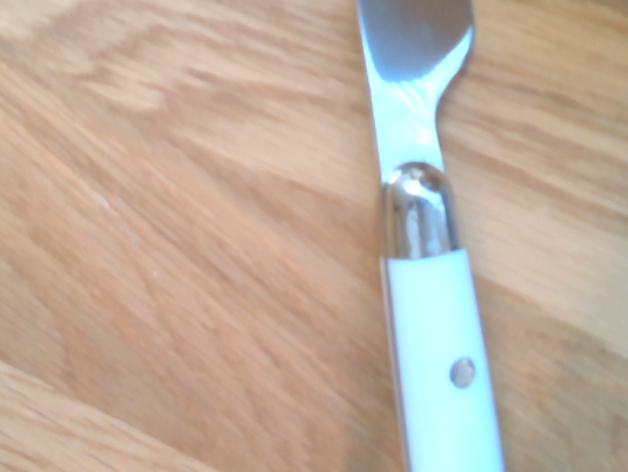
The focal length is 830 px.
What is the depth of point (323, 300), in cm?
12.6
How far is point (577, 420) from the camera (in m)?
0.124
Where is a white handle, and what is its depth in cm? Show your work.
Pixel: (451, 428)
Edges: (396, 377), (486, 365)
Size in the image = √((486 − 396)² + (377 − 365)²) = 91 px
Actual size ≈ 1.2 cm
Depth = focal length × actual size / size in the image = 830 × 1.2 / 91 = 10.9 cm
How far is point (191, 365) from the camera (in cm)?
12.9
